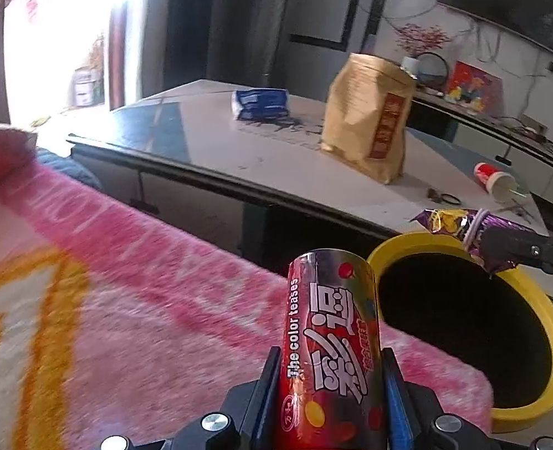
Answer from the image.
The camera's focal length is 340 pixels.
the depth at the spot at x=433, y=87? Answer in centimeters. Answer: Around 186.9 centimeters.
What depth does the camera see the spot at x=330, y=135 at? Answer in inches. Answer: Estimated at 30.0 inches.
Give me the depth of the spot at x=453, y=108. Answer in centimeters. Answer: That's 163.9 centimeters.
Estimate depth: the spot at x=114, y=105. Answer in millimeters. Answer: Depth: 1750 millimeters.
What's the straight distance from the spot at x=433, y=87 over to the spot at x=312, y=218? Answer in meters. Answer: Just about 1.770 meters.
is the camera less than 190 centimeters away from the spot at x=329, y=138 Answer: yes
